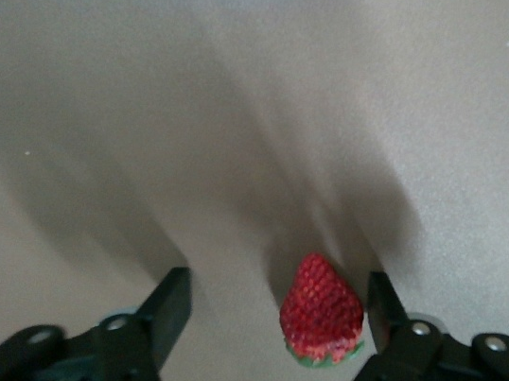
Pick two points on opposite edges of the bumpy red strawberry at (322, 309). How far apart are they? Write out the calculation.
Physical span ≈ 3.1 cm
Endpoints: (281, 309), (362, 309)
Span in the image = 362 - 281 = 81 px
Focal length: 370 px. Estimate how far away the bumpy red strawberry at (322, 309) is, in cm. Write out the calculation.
Distance from the camera = focal length * physical span / span in the image = 370 * 3.1 / 81 = 14.2 cm
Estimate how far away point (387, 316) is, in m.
0.120
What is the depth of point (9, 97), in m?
0.136
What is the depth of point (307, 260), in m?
0.142
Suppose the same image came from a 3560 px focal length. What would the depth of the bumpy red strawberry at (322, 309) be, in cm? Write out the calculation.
Distance from the camera = focal length * physical span / span in the image = 3560 * 3.1 / 81 = 136.2 cm
